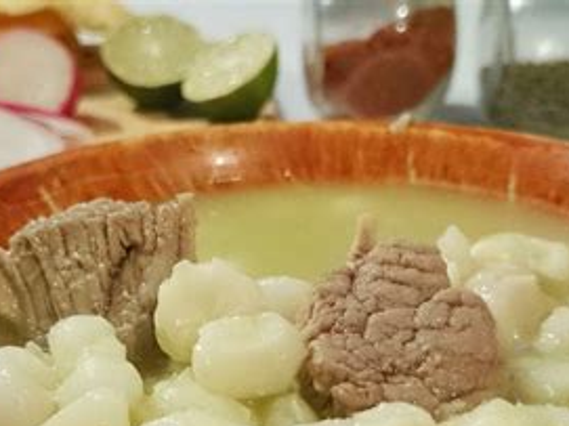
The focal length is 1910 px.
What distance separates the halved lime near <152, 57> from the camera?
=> 0.640 meters.
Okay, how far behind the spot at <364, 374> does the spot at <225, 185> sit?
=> 0.103 meters.
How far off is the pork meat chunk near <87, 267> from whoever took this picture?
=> 0.449 meters.
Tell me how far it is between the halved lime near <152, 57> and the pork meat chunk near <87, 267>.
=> 0.204 meters.
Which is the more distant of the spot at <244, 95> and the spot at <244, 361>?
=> The spot at <244, 95>.
